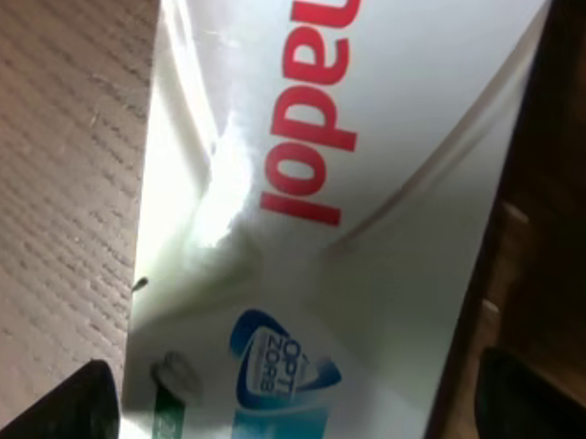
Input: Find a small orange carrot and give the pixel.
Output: I can't tell, because I don't see any small orange carrot.
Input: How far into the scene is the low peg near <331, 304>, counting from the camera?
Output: There isn't a low peg in this view.
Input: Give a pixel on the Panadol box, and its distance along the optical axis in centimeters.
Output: <324, 146>, 7.8cm
